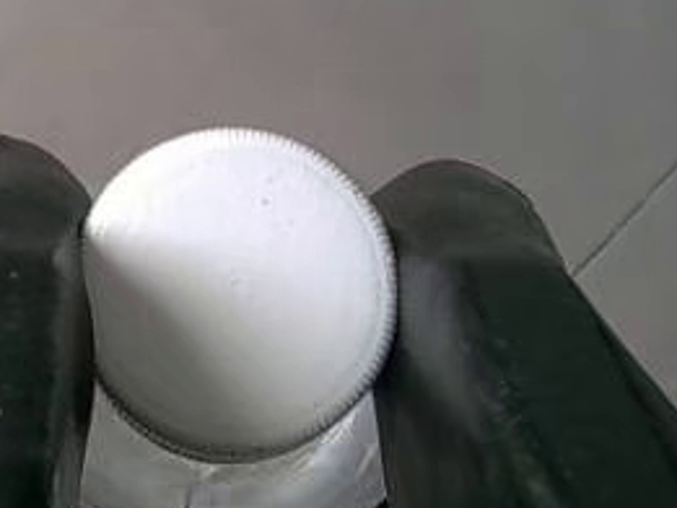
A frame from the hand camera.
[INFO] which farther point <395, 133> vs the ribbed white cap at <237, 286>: point <395, 133>
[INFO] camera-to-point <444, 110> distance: 65.7 centimetres
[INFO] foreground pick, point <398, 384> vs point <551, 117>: point <398, 384>
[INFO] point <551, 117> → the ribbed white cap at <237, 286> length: 60.2 centimetres
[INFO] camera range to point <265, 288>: 8.5 centimetres
